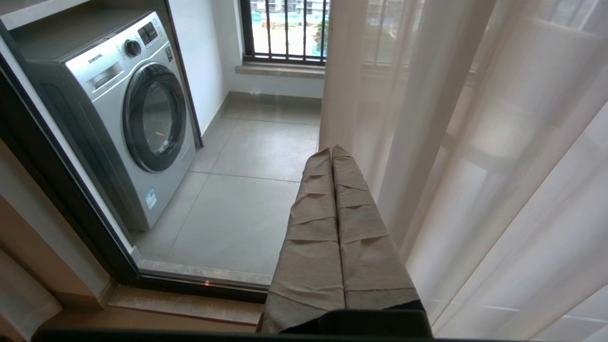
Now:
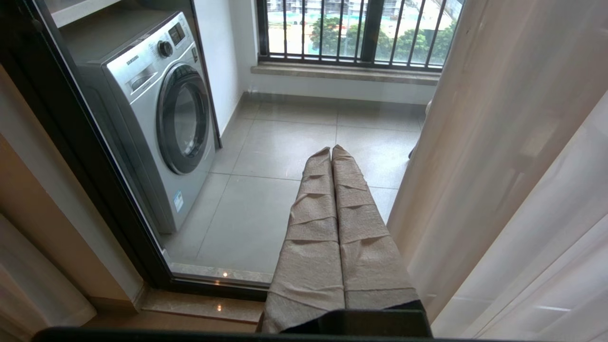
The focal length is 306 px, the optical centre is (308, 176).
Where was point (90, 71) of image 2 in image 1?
[48, 69]
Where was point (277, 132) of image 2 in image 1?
[260, 132]
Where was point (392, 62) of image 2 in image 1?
[376, 63]
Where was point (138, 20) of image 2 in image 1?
[107, 19]
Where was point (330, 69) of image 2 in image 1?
[314, 69]
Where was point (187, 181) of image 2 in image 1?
[161, 179]
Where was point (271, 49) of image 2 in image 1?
[256, 49]
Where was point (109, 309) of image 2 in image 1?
[76, 305]
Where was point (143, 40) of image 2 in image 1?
[108, 39]
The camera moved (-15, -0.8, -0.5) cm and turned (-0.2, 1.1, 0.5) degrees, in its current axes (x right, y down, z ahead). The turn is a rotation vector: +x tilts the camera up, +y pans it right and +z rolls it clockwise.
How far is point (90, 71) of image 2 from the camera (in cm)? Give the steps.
Match in image 1: (48, 69)
Lens distortion: too large to triangulate
Estimated depth ≈ 85.7 cm
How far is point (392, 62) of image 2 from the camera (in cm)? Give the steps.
Match in image 1: (376, 63)
Lens distortion: small
Without the rotation = (376, 63) rotated by (0.2, -1.1, -0.5) degrees = (369, 62)
Disparity in x = 369 - 392 = -23 px
Pixels from centre = 369 - 308 = 61 px
Depth = (focal length · move right - pixels from centre · move ahead) / disparity = (306 · (-15) - 61 · (-0.5)) / (-23) = (-4590 - (-30.5)) / (-23) = -4559.5 / (-23) = 198.2 cm
